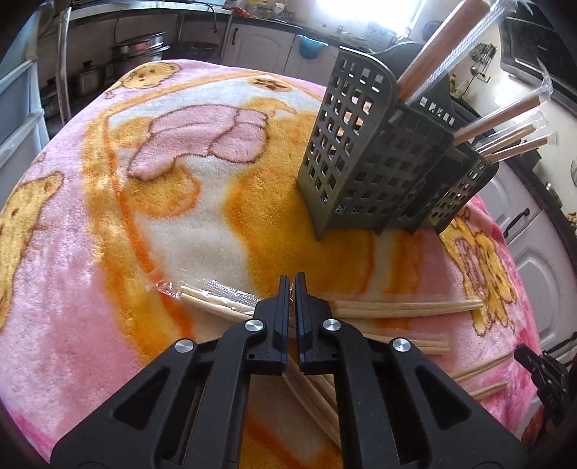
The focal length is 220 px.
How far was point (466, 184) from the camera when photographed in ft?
0.528

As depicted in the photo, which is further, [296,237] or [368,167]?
[296,237]

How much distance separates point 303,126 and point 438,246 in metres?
0.226

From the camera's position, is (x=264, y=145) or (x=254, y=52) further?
(x=254, y=52)

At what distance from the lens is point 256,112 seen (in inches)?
10.56

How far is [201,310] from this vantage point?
0.352 ft

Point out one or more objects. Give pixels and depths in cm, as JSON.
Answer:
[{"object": "pink blanket-covered table", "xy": [108, 224], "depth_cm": 11.6}, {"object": "dark green perforated utensil caddy", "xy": [375, 159], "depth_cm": 11.7}]

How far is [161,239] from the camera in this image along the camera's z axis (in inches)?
4.89

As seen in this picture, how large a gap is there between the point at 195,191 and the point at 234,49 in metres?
1.498

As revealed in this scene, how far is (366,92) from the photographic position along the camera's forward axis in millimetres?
99

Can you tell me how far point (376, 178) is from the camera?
131mm

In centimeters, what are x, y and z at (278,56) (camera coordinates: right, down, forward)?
(-6.0, -110.6, 109.7)

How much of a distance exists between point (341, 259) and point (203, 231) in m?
0.096

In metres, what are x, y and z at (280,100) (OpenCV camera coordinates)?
(-0.013, -0.215, 0.324)

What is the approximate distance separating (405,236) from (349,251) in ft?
0.248

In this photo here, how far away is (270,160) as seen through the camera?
20.5cm

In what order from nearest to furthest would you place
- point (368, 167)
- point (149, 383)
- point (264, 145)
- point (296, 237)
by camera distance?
point (149, 383) < point (368, 167) < point (296, 237) < point (264, 145)

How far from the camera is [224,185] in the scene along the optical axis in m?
0.168
